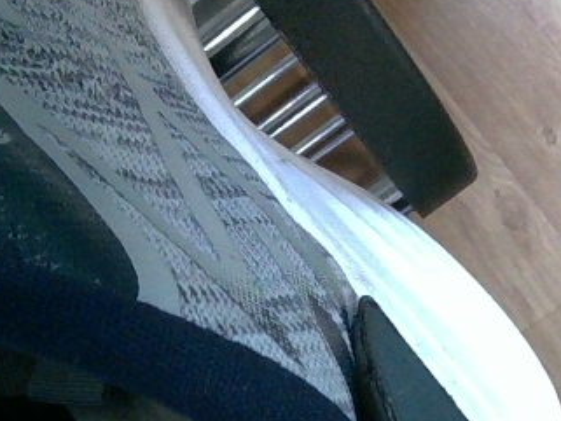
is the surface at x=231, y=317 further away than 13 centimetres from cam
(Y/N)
N
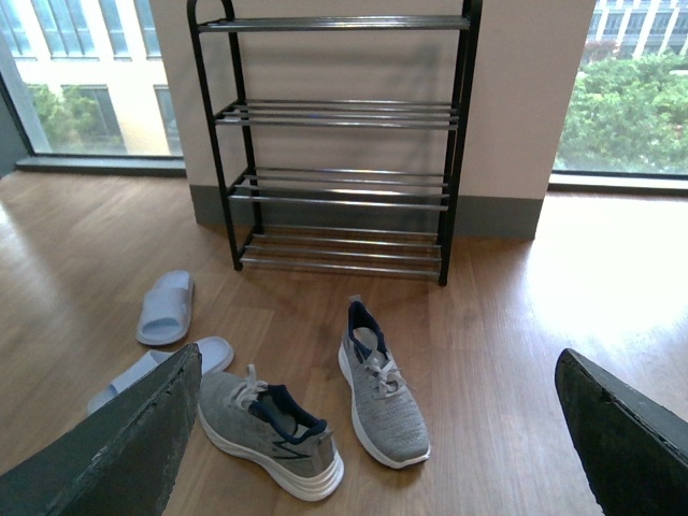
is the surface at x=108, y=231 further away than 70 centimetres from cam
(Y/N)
Y
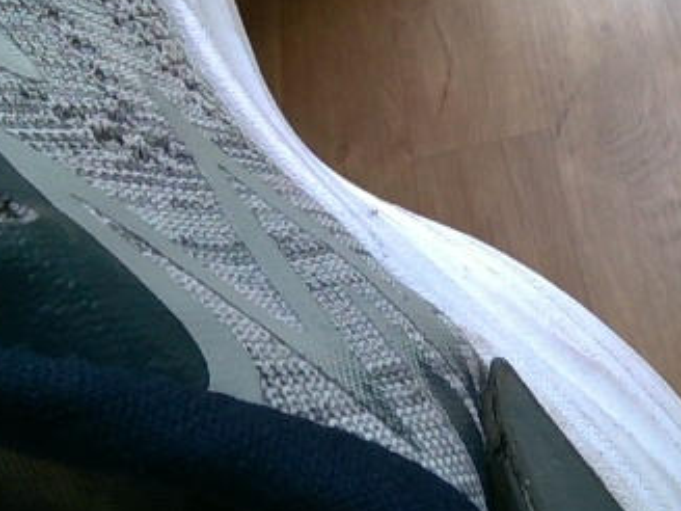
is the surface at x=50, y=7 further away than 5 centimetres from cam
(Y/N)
Y
